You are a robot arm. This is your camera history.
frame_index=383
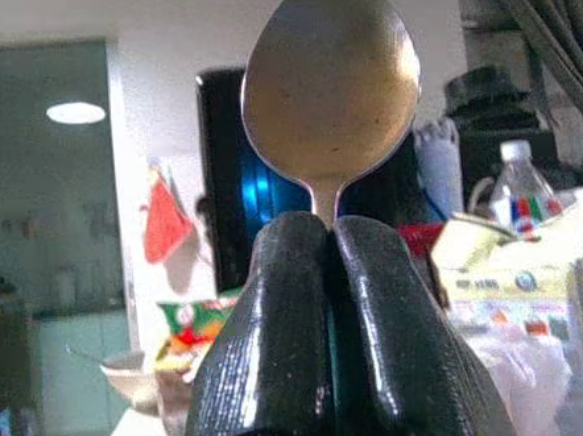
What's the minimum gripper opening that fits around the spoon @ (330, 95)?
roughly 47mm
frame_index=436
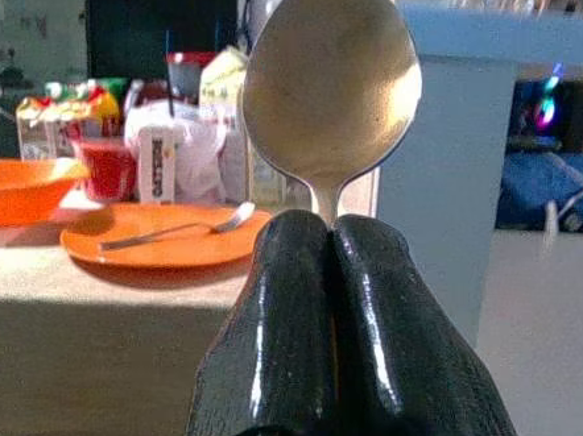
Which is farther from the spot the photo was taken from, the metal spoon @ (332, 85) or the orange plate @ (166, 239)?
the orange plate
